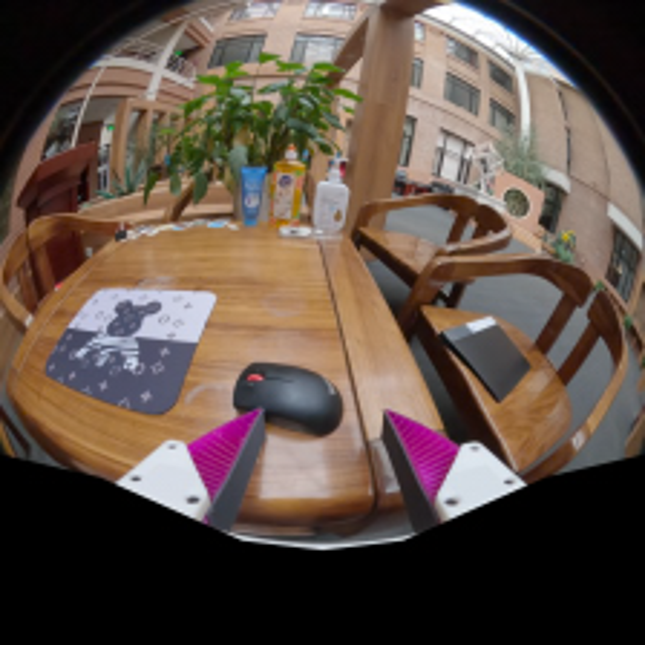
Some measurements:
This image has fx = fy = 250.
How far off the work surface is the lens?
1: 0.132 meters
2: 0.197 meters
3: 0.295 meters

2: 0.197 meters

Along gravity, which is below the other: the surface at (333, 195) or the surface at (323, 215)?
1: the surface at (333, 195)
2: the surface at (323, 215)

2: the surface at (323, 215)

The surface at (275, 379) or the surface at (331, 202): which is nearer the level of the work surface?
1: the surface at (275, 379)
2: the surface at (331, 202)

1: the surface at (275, 379)

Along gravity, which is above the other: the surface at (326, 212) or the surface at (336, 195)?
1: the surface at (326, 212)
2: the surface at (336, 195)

2: the surface at (336, 195)

